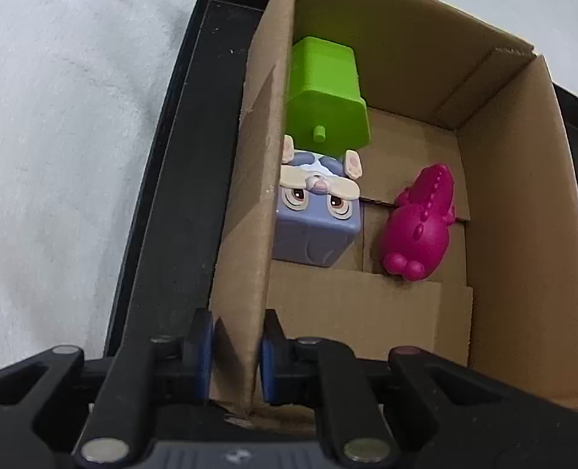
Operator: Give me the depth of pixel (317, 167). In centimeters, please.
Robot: I'd estimate 20.2 cm.
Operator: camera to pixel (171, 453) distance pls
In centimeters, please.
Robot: I'd say 5.8 cm.
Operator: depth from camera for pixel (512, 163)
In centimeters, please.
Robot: Estimated at 22.1 cm.
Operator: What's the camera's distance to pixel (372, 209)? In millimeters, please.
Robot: Depth: 243 mm.
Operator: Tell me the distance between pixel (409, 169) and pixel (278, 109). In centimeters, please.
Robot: Best guess: 13.5 cm.
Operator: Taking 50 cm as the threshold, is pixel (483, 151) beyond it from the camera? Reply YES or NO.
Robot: NO.
